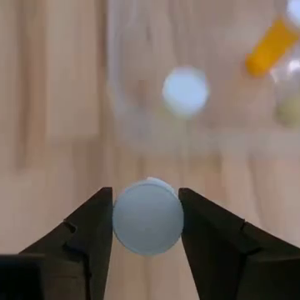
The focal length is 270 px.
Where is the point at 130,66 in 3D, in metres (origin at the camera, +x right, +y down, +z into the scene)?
(-0.017, -0.072, 0.233)

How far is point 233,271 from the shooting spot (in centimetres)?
6.6

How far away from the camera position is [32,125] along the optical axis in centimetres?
20.1

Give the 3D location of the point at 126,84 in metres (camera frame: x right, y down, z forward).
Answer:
(-0.020, -0.055, 0.227)

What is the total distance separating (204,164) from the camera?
21.9 cm

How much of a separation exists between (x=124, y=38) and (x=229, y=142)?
12.8 centimetres

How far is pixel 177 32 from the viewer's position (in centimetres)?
25.4

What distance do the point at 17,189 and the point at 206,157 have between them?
145 millimetres

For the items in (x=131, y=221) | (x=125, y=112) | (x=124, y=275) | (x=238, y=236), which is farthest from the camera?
(x=125, y=112)

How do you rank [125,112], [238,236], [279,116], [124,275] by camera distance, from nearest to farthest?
[238,236]
[124,275]
[125,112]
[279,116]

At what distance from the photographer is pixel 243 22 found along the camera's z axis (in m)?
0.270

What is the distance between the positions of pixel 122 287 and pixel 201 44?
21.4 centimetres

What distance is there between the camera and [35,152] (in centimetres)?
19.5

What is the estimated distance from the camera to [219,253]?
2.88 inches

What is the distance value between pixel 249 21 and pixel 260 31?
0.045ft

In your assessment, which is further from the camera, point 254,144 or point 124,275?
point 254,144

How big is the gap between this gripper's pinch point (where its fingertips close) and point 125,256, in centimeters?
9.5

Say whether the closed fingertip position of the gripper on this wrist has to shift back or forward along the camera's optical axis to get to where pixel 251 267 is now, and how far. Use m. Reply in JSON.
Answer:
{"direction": "back", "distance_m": 0.050}

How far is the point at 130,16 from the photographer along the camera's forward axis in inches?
9.82

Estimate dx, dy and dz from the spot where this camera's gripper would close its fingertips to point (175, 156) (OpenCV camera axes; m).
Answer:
(0.020, -0.014, 0.106)

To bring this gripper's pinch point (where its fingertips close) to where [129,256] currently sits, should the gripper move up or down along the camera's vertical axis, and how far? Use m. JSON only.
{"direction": "down", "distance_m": 0.055}

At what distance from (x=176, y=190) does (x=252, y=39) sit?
0.548 feet

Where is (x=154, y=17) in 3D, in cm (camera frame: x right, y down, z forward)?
(0.4, -12.4, 25.4)

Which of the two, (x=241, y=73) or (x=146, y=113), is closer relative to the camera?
(x=146, y=113)

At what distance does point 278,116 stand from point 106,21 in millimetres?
174

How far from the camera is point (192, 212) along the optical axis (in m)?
0.091

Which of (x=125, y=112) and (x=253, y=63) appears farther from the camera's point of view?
(x=253, y=63)
